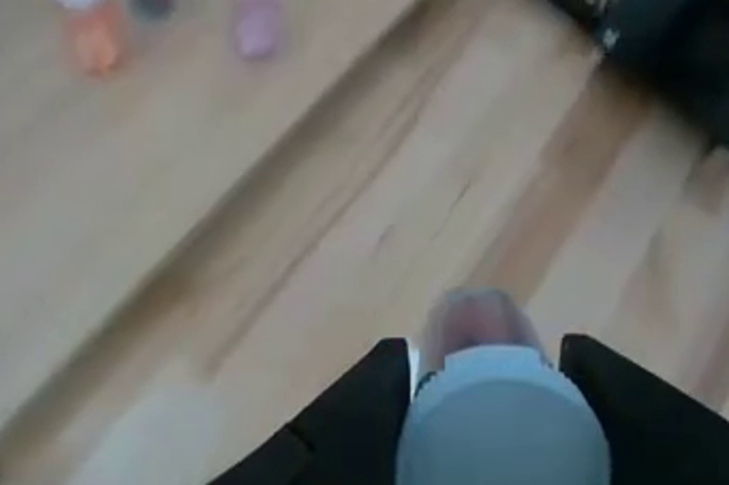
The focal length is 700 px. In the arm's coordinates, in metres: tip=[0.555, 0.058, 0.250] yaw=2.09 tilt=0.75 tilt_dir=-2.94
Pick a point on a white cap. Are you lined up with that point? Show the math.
White cap: pixel (503, 454)
Where the gripper would land if lowered straight down: (481, 372)
Error right in the picture ~ -0.006 m (measured parallel to the ground, though from here the point appears right of the landing spot)
Error up in the picture ~ -0.014 m
Picture right, in the arm's axes = (cos(yaw), sin(yaw)) = (cos(2.09), sin(2.09)) = (-0.496, 0.868)
Picture up, in the arm's axes = (-sin(yaw), cos(yaw)) = (-0.868, -0.496)
Move = error right * picture right + error up * picture up = -0.006 * (-0.496, 0.868) + (-0.014) * (-0.868, -0.496) = (0.015, 0.002) m
Goal = tip + move = (0.555, 0.058) + (0.015, 0.002) = (0.570, 0.060) m
Length of the move = sqrt(0.015**2 + 0.002**2) = 0.015 m
Lined up (within 0.02 m)? 0.015 < 0.02, so yes
